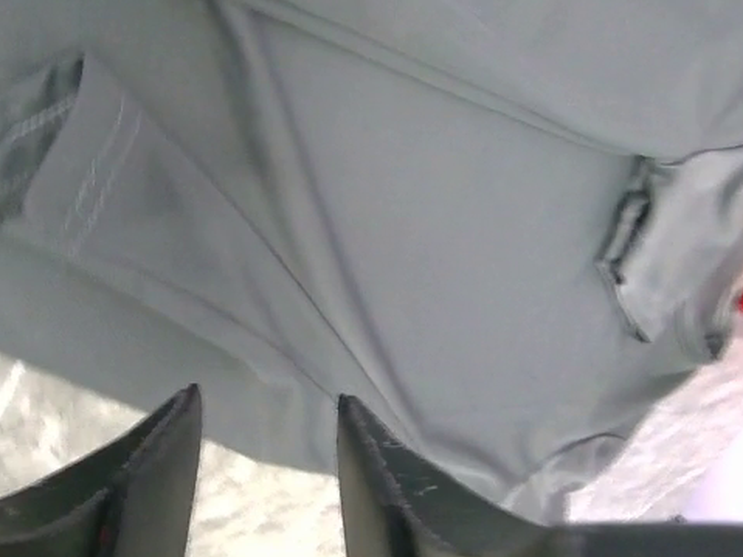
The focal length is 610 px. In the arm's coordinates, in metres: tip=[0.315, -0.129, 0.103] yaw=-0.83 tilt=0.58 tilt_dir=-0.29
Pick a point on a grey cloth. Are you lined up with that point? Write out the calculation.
Grey cloth: pixel (447, 190)
Going straight down, the gripper lands at: (147, 247)
Gap right in the image ≈ 0.138 m
Gap up in the image ≈ -0.002 m
Image right, in the arm's axes = (cos(yaw), sin(yaw)) = (cos(-0.83), sin(-0.83)) = (0.675, -0.738)
Image up, in the arm's axes = (-sin(yaw), cos(yaw)) = (0.738, 0.675)
Move = gap right × image right + gap up × image up = 0.138 × (0.675, -0.738) + (-0.002) × (0.738, 0.675) = (0.092, -0.103) m
Target = tip + move = (0.315, -0.129) + (0.092, -0.103) = (0.407, -0.232) m
Distance to move = √(0.092² + (-0.103)²) = 0.138 m
Lined up (within 0.02 m)? 0.138 ≥ 0.02, so no
